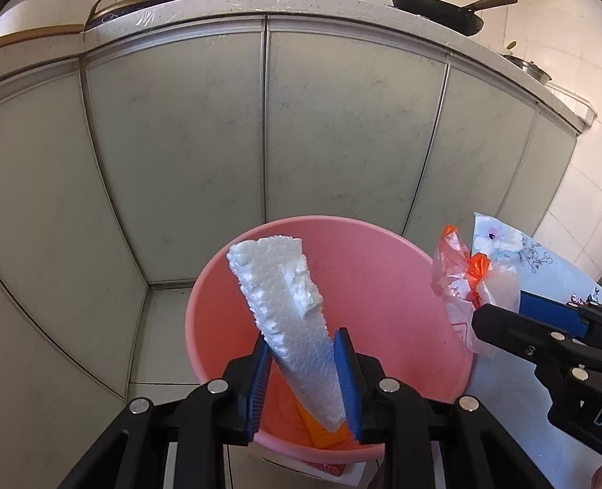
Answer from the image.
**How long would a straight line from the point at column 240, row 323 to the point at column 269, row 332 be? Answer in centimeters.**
About 16.6 centimeters

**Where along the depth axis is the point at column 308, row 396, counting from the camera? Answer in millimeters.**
About 108 millimeters

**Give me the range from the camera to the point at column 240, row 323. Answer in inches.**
About 10.0 inches

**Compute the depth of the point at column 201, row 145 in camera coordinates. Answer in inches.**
About 19.6 inches

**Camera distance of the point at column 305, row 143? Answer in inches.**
About 21.2 inches

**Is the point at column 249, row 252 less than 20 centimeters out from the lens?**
Yes

